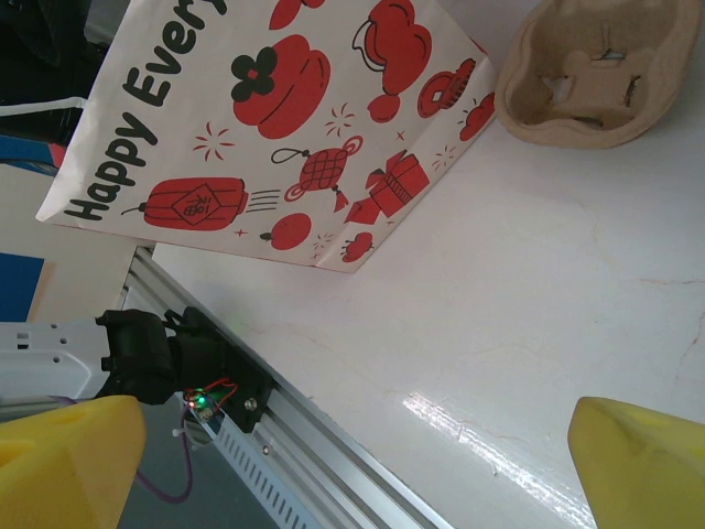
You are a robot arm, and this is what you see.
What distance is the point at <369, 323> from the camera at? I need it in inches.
About 15.7 inches

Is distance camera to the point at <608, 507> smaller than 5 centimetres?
No

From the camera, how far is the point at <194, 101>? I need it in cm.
About 21.2 centimetres

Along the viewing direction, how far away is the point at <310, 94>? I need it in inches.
About 9.6 inches

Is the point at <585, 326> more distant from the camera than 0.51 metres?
No

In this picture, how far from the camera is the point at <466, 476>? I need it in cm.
About 32.0 centimetres

